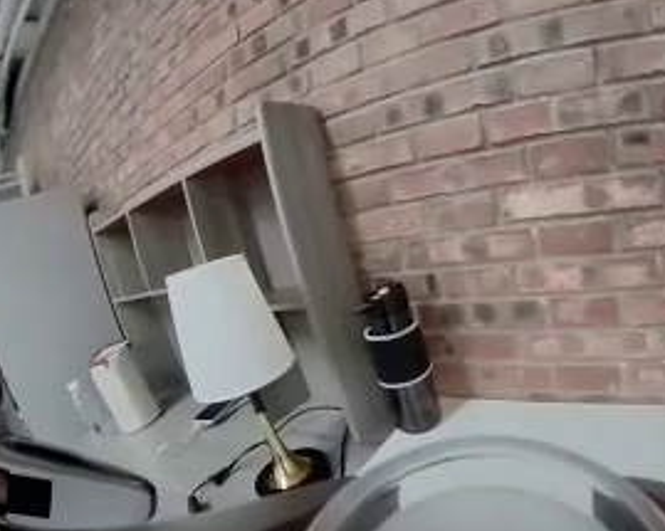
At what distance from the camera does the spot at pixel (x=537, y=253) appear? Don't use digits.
forty-nine centimetres

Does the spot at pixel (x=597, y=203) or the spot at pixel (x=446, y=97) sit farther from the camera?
the spot at pixel (x=446, y=97)

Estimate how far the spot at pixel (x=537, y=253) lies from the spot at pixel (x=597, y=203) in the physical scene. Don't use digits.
twelve centimetres

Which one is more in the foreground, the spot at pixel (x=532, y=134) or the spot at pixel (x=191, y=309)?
the spot at pixel (x=532, y=134)

